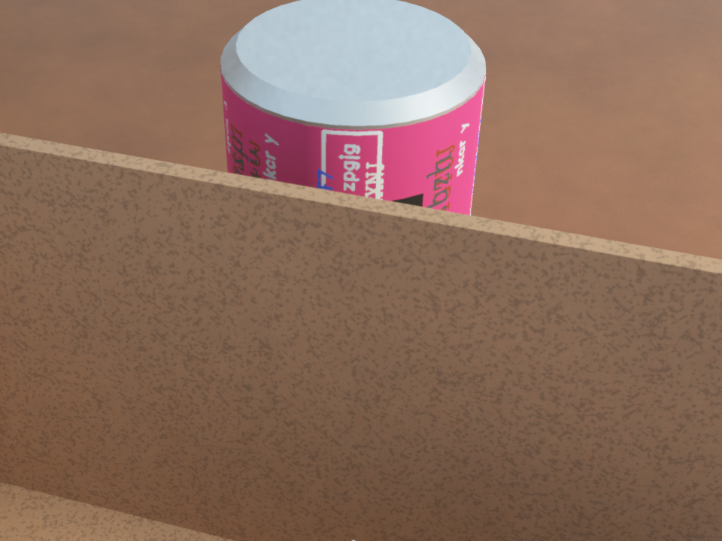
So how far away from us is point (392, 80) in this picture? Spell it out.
twenty-four centimetres

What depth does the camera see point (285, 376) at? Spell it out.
twenty-four centimetres

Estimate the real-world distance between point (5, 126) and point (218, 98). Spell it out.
ten centimetres

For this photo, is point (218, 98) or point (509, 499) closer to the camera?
point (509, 499)

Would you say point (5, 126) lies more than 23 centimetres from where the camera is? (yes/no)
yes

